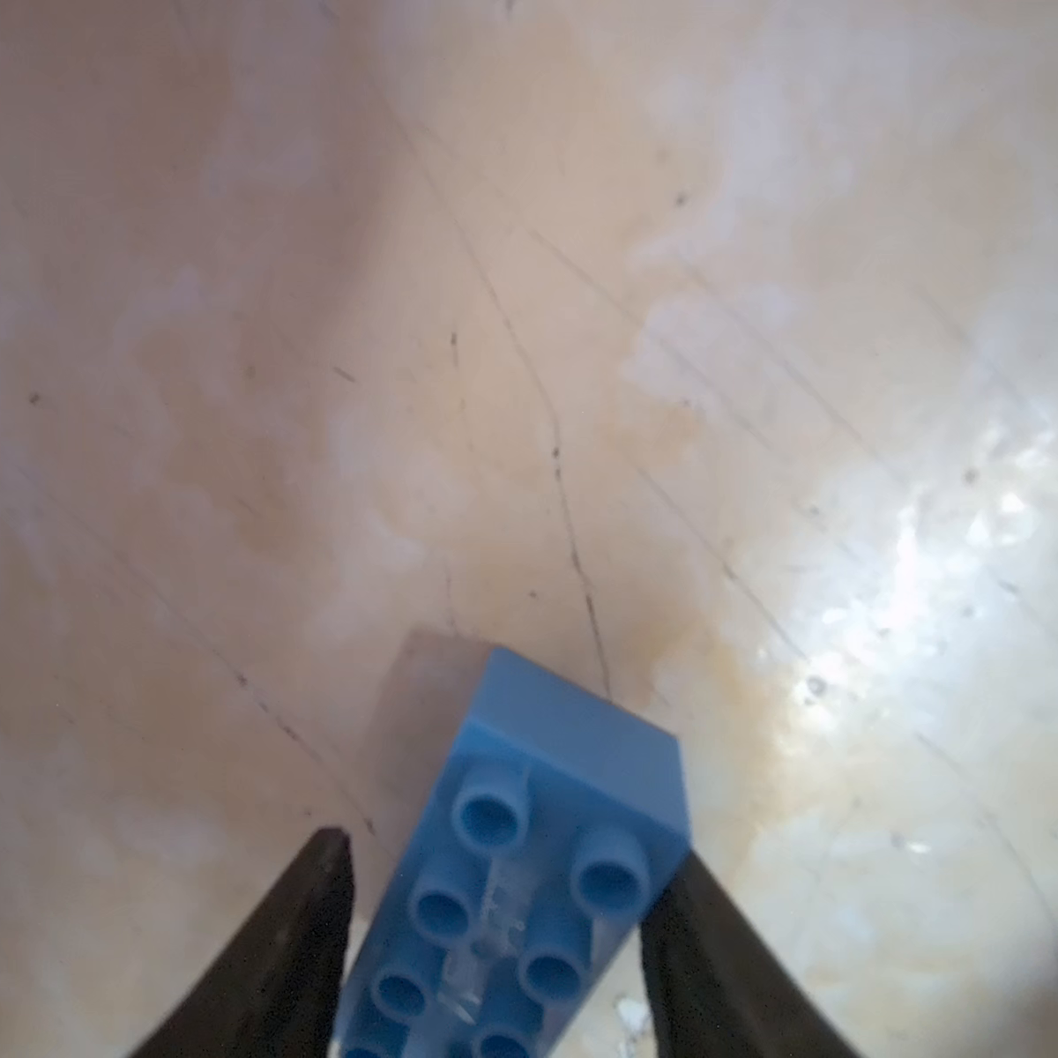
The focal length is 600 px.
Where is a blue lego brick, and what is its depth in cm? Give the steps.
Pixel: (554, 831)
Opposite edges: (408, 847), (621, 941)
Span in the image = √((621 − 408)² + (941 − 847)²) = 233 px
Actual span ≈ 3.0 cm
Depth = focal length × actual span / span in the image = 600 × 3.0 / 233 = 7.7 cm
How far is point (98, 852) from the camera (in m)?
0.123
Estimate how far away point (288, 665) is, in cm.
10.1
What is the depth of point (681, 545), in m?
0.082
